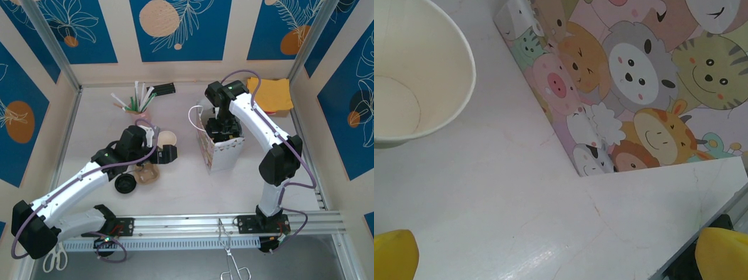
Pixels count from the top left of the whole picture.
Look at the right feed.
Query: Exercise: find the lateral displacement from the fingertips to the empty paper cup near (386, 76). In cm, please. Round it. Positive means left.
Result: 14
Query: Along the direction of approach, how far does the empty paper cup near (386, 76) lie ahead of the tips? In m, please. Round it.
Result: 0.17
